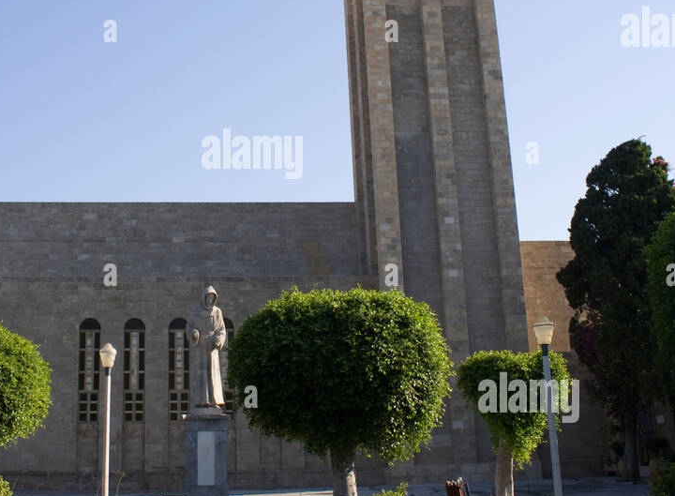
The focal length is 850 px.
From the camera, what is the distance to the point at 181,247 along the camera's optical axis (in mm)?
38783

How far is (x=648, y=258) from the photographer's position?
68.0ft

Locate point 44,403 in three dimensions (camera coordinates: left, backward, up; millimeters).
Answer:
(7633, -21682, -4064)

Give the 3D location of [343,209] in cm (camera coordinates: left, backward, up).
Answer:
(-26, -4035, 184)

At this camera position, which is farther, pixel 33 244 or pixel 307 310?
pixel 33 244

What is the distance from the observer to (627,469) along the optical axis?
34.4 m

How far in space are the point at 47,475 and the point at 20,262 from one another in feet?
34.1

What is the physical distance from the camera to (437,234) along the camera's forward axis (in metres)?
36.1

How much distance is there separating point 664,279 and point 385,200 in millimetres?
16914

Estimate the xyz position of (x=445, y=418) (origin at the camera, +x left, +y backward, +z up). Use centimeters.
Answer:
(-416, -3411, -663)

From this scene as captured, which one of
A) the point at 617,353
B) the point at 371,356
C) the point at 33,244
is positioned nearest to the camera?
the point at 371,356

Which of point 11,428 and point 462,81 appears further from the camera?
point 462,81

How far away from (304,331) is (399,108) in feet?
67.0

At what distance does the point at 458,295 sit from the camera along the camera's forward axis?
35.0m

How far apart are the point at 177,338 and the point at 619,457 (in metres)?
19.3

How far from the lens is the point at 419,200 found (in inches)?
1434

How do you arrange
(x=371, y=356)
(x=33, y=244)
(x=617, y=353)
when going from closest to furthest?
(x=371, y=356), (x=617, y=353), (x=33, y=244)

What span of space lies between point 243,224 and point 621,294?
1671 cm

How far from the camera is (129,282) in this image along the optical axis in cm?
3393

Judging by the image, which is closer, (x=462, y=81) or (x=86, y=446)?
(x=86, y=446)

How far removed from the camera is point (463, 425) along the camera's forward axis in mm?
34067

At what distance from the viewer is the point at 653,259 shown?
799 inches

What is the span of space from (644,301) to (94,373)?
816 inches
